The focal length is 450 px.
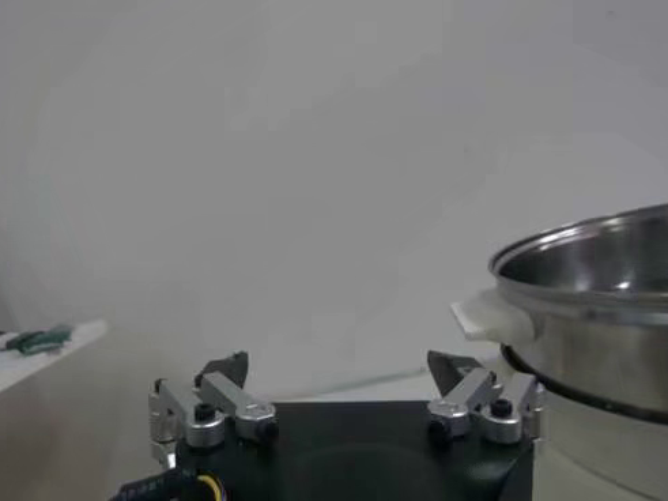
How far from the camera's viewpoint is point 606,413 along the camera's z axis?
261 millimetres

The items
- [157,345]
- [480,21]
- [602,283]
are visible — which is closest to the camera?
[602,283]

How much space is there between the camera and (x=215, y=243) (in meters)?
0.69

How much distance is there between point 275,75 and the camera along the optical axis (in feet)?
2.13

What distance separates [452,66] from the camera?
645mm

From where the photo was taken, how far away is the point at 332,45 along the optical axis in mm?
644

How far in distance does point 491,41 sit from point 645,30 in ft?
0.68

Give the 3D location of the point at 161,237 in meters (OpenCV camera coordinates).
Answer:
(-0.271, -0.020, 0.688)

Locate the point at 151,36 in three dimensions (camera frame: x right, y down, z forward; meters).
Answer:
(-0.269, -0.315, 0.645)

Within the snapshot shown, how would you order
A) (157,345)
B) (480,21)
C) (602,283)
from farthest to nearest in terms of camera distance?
(157,345), (480,21), (602,283)

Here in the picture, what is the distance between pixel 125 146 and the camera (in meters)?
0.67

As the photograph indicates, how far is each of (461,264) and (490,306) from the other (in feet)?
1.17

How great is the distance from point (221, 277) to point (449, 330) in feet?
1.21

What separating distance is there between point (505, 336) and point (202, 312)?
0.52 meters

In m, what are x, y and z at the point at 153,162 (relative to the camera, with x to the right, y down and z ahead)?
(-0.277, -0.134, 0.670)

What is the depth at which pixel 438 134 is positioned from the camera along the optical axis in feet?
2.16

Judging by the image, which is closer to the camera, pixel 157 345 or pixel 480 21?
pixel 480 21

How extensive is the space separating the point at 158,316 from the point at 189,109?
327 millimetres

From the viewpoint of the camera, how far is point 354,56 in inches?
25.40

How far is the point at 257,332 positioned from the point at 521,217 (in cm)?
44.2

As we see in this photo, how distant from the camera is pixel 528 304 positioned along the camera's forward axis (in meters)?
0.30

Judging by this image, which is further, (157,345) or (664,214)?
(157,345)

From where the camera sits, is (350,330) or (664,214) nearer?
(664,214)
